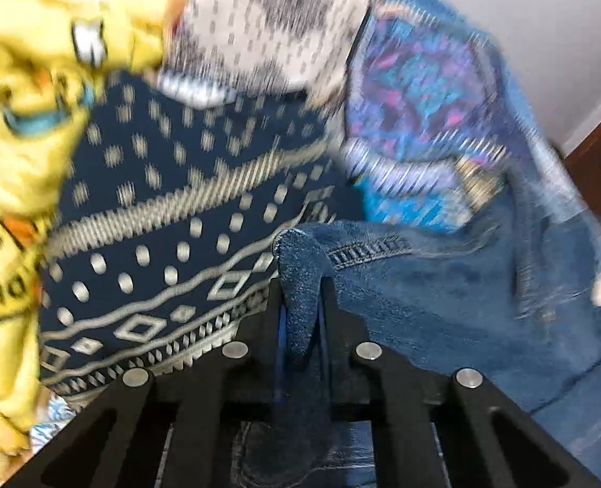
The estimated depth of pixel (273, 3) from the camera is 29.1 cm.
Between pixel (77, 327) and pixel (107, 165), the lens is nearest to pixel (77, 327).
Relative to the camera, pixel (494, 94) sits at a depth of 35.5 cm.
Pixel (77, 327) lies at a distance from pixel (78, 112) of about 14.1 cm.
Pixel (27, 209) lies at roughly 15.5 cm from the camera.
